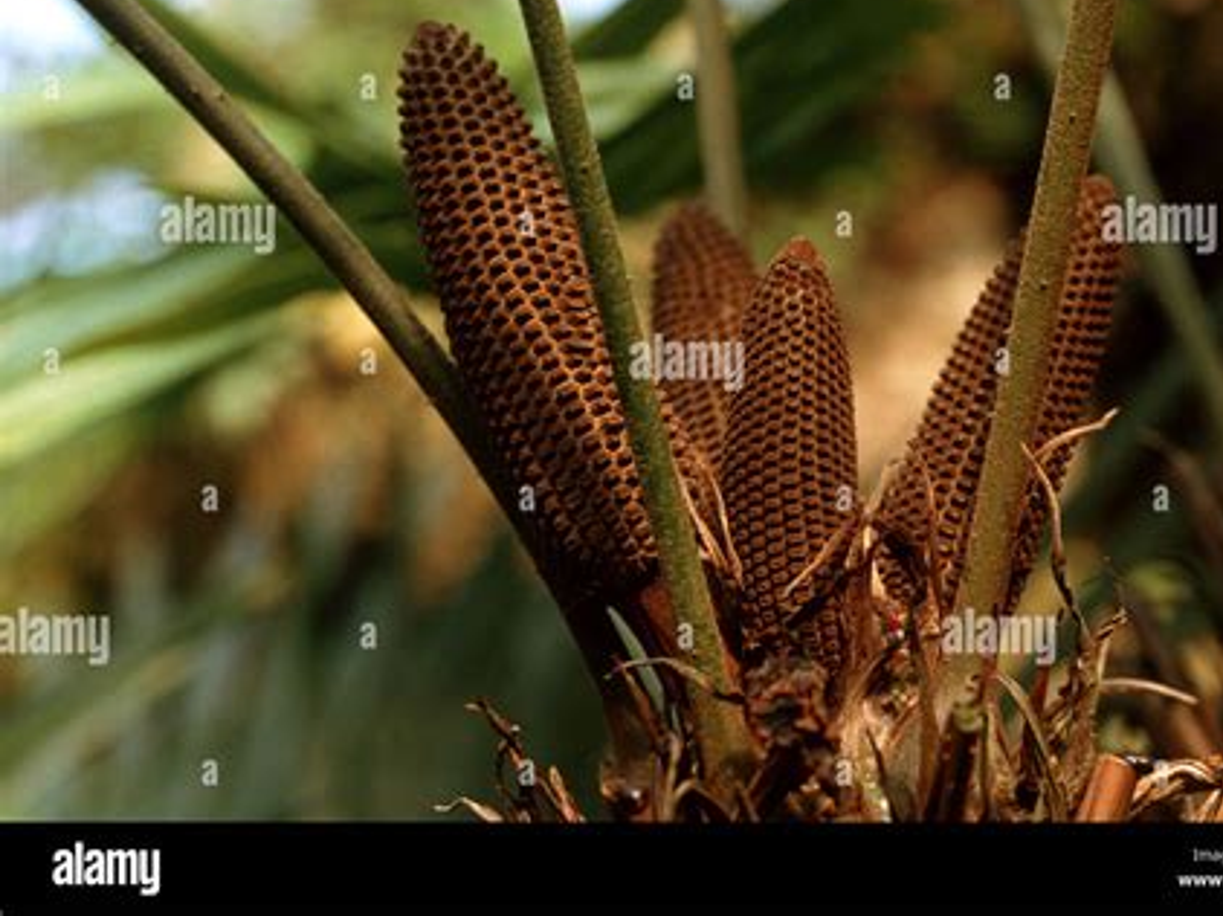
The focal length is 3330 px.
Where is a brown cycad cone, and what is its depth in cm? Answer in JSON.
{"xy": [523, 320], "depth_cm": 77.0}
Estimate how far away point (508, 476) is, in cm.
78.2
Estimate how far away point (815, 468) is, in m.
0.78
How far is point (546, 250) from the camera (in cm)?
77.6
